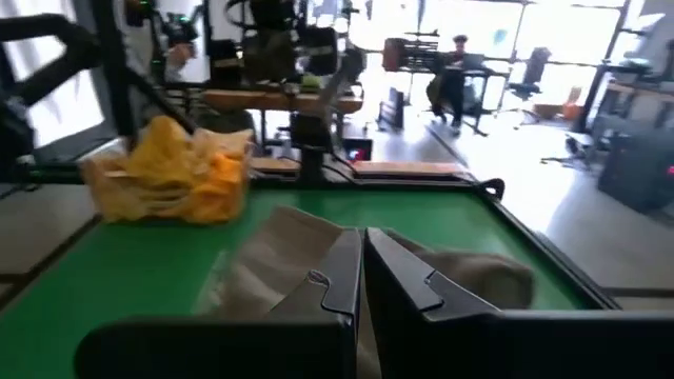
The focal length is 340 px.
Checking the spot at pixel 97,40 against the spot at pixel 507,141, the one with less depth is the spot at pixel 97,40.
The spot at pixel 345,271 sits 75 mm from the camera.
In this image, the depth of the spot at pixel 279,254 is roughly 291 mm.
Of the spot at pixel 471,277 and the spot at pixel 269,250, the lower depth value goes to the spot at pixel 471,277.
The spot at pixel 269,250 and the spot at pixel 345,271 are 224 mm apart.
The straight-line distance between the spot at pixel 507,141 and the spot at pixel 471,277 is 4716 mm.
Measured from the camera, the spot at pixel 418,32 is 4164 mm away.
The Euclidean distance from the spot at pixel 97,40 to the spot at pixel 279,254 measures 577 mm.
